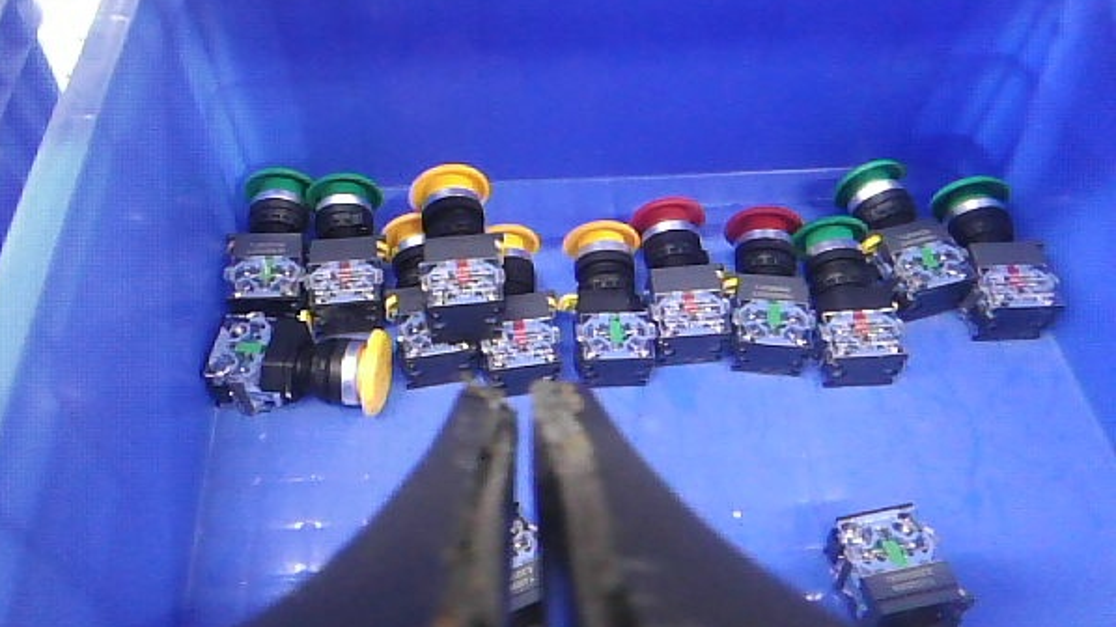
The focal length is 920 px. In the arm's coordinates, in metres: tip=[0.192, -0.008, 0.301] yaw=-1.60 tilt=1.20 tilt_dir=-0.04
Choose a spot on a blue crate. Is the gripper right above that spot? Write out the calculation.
Blue crate: at (90, 204)
Spot straight below the gripper: (516, 501)
Error right in the image ≈ -0.133 m
Error up in the image ≈ 0.166 m
Image right, in the arm's axes = (cos(yaw), sin(yaw)) = (cos(-1.60), sin(-1.60)) = (-0.029, -1.000)
Image up, in the arm's axes = (-sin(yaw), cos(yaw)) = (1.000, -0.029)
Move = error right × image right + error up × image up = -0.133 × (-0.029, -1.000) + 0.166 × (1.000, -0.029) = (0.170, 0.128) m
Target = tip + move = (0.192, -0.008) + (0.170, 0.128) = (0.362, 0.120) m
Distance to move = √(0.170² + 0.128²) = 0.213 m
Lined up (within 0.02 m)? 0.213 ≥ 0.02, so no
